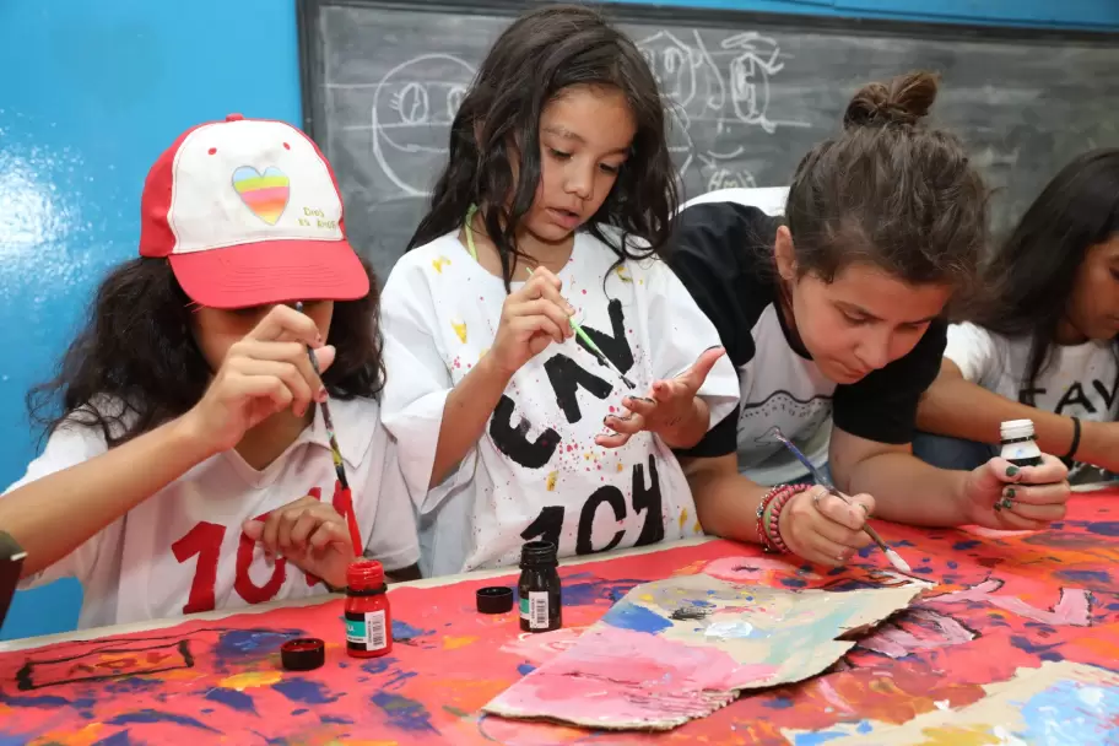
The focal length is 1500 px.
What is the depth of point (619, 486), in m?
1.263
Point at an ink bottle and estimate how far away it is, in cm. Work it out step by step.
Position in the image: (367, 610)
Opposite edges: (363, 560), (369, 657)
Size in pixels = √((369 − 363)² + (657 − 560)²) = 97 px
Real size ≈ 6.4 cm
Distance = focal length × real size ÷ size in pixels = 1500 × 6.4 ÷ 97 = 99.0 cm
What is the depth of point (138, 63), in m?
1.694
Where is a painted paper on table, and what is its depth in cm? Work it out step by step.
Position in the image: (693, 652)
Opposite edges: (487, 707), (918, 593)
Size in pixels = √((918 − 487)² + (707 − 593)²) = 446 px
Real size ≈ 29.4 cm
Distance = focal length × real size ÷ size in pixels = 1500 × 29.4 ÷ 446 = 98.9 cm
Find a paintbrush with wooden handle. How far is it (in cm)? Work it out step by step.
Position in the image: (839, 495)
Opposite edges: (771, 427), (909, 572)
Size in pixels = √((909 − 771)² + (572 − 427)²) = 200 px
Real size ≈ 15.8 cm
Distance = focal length × real size ÷ size in pixels = 1500 × 15.8 ÷ 200 = 118.5 cm
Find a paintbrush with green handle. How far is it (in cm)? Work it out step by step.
Position in the image: (569, 320)
Opposite edges: (464, 222), (636, 387)
Size in pixels = √((636 − 464)² + (387 − 222)²) = 238 px
Real size ≈ 20.2 cm
Distance = focal length × real size ÷ size in pixels = 1500 × 20.2 ÷ 238 = 127.3 cm
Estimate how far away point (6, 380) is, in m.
1.660
